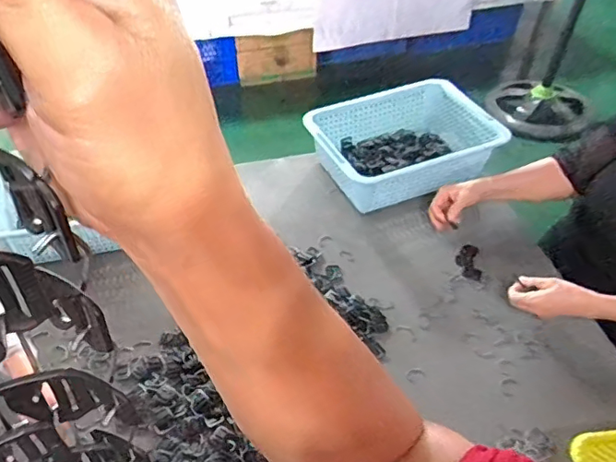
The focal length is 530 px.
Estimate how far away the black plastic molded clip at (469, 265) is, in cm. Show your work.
Edge pixels: (468, 244), (468, 279)
Real size ≈ 7.1 cm
Size in the image = 279 − 244 = 35 px
Depth = focal length × real size ÷ size in the image = 530 × 7.1 ÷ 35 = 107.5 cm
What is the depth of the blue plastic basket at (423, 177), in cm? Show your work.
Edge pixels: (326, 172), (495, 119)
Real size ≈ 41.1 cm
Size in the image = √((495 − 326)² + (172 − 119)²) = 177 px
Depth = focal length × real size ÷ size in the image = 530 × 41.1 ÷ 177 = 123.1 cm
